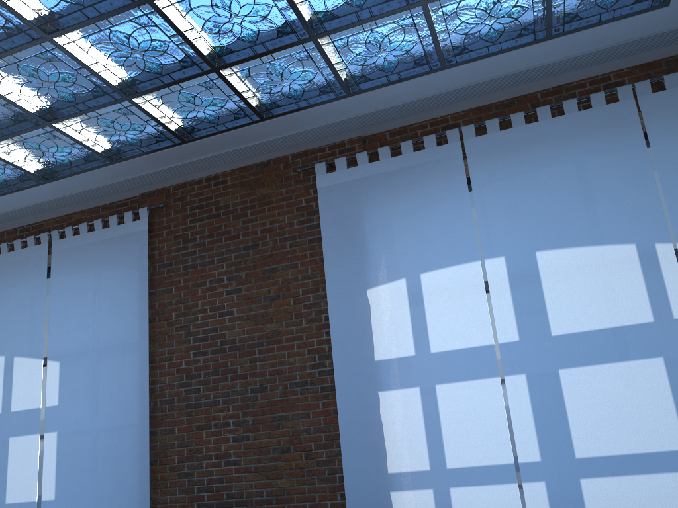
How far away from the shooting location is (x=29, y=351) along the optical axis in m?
6.00

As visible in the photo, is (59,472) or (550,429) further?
(59,472)

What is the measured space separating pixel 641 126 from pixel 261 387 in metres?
3.87

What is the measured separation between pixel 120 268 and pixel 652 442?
484 cm

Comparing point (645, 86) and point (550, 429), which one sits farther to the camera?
point (645, 86)

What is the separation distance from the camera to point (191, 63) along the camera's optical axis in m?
4.18

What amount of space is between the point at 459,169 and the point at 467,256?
2.48 feet

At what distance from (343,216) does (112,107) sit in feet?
6.73

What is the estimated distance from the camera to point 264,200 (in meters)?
5.55

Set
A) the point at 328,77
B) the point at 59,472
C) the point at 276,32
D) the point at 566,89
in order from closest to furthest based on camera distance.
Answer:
the point at 276,32
the point at 328,77
the point at 566,89
the point at 59,472

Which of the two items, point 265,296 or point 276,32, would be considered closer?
point 276,32

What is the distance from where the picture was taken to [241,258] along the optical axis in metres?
5.48

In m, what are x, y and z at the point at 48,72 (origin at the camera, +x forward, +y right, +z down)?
(4.12, -2.05, -1.44)

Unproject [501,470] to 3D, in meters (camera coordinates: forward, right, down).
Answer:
(4.24, 1.18, 1.40)

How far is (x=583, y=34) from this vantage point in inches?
168

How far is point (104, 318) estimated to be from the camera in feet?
18.9

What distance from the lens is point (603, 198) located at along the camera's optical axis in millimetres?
4439

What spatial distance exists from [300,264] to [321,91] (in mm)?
1502

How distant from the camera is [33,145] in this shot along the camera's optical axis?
16.5 ft

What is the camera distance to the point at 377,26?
13.1 ft

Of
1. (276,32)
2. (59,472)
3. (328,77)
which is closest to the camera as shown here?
(276,32)

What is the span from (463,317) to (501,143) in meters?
1.47

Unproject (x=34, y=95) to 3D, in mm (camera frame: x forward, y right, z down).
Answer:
(4363, -2263, -1354)
